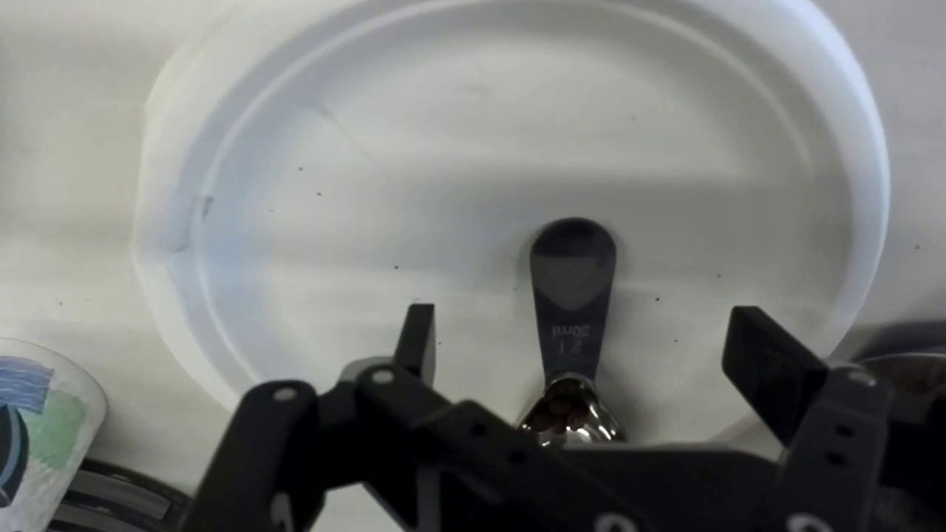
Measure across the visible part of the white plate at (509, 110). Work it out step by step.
Real size ≈ 22.5 cm
Edges: (141, 179), (886, 234)
Apparent size = √((886 - 141)² + (234 - 179)²) = 747 px
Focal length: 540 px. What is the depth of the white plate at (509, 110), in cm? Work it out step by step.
Depth = focal length × real size / apparent size = 540 × 22.5 / 747 = 16.3 cm
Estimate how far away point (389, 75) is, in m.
0.15
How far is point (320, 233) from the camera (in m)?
0.18
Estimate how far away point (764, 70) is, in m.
0.14
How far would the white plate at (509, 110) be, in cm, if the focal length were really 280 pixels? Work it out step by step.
Depth = focal length × real size / apparent size = 280 × 22.5 / 747 = 8.4 cm
